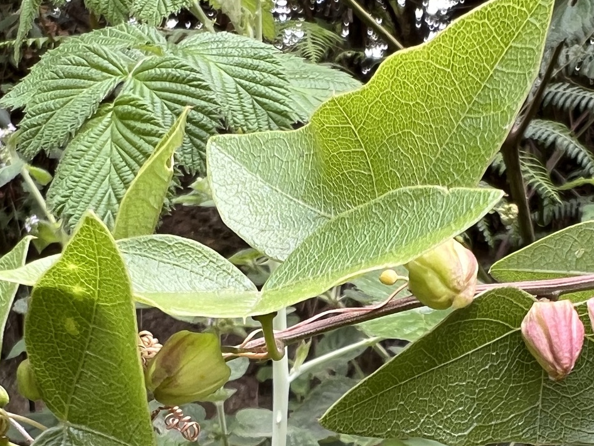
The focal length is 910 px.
Tell me the width of the green fruit at column 187, row 369 in the real world.
=> 0.018 m
